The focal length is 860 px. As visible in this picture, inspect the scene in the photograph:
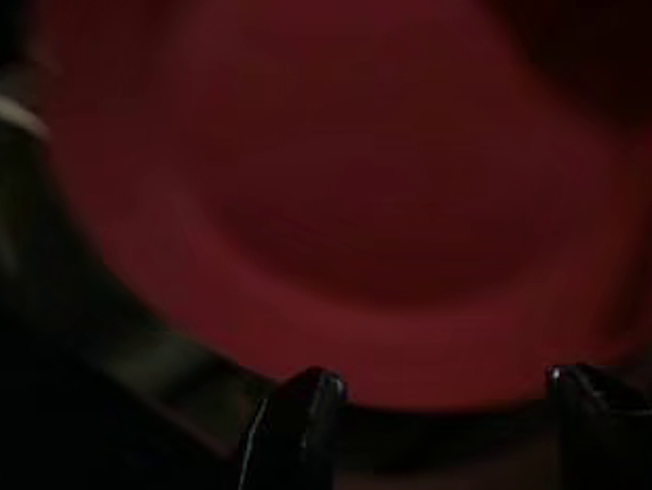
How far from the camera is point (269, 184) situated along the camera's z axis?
27.4cm

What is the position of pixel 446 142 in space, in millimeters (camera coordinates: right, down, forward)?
(35, -30, 252)

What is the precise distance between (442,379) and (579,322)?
4.6 cm

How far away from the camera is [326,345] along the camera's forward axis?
28.2 centimetres

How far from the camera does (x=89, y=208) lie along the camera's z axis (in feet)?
0.884

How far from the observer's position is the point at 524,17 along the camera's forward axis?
0.229 m

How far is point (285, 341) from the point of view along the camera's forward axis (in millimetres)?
282

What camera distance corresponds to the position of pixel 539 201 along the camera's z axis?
0.255 meters

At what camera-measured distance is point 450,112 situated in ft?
0.811

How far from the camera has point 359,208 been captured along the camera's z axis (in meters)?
0.269

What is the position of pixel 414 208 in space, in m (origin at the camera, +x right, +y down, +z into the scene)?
(0.027, -0.012, 0.264)

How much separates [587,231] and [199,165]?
123 millimetres

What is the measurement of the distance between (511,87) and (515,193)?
3.3cm

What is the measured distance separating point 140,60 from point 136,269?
0.213ft

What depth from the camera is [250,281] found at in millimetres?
289

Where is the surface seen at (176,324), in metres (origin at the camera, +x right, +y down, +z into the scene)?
(-0.049, 0.026, 0.278)

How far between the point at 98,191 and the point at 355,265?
0.084m

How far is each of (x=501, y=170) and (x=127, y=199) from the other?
11.7cm
